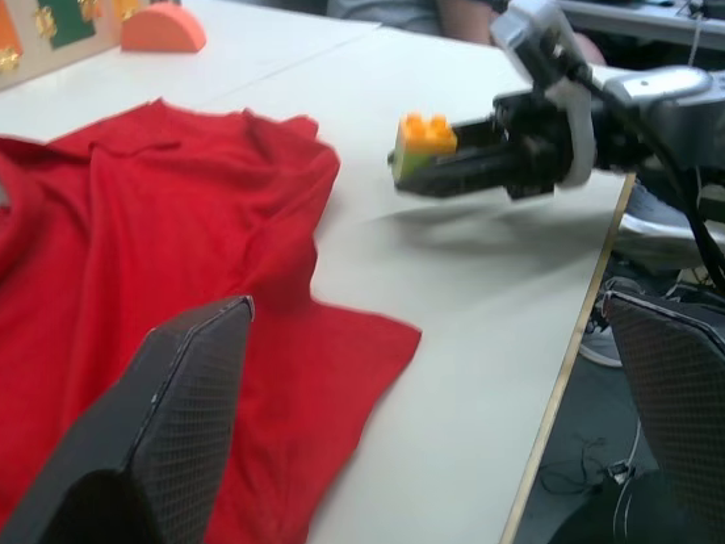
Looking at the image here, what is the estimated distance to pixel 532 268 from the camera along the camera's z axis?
0.311 m

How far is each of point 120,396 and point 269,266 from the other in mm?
219

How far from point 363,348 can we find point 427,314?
47mm

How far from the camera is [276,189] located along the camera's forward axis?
0.371m

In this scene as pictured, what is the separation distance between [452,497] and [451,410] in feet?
0.131

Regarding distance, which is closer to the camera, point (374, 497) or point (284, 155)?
point (374, 497)

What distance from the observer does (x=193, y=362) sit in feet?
0.234

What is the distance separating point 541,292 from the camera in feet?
0.967

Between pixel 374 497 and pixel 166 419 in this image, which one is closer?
pixel 166 419

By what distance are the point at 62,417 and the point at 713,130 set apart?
1.174 feet

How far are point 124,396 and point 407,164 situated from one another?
272mm

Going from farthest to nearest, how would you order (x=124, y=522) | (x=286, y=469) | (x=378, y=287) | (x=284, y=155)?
(x=284, y=155) > (x=378, y=287) > (x=286, y=469) > (x=124, y=522)

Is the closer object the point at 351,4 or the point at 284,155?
the point at 284,155

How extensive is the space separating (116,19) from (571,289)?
0.636m

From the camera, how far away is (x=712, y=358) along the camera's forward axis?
7.0 centimetres

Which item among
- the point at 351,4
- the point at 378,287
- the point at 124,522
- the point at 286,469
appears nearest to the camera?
the point at 124,522

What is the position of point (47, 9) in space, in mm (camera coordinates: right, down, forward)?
(-335, -279, 547)

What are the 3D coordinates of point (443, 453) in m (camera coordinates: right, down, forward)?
(0.034, 0.075, 0.214)

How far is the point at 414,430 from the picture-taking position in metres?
0.222

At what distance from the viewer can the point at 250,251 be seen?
0.306 metres

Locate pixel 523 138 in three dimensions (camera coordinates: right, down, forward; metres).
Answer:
(0.097, -0.080, 0.308)

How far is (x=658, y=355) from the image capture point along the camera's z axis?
0.271ft

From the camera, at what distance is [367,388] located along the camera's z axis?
0.232 meters
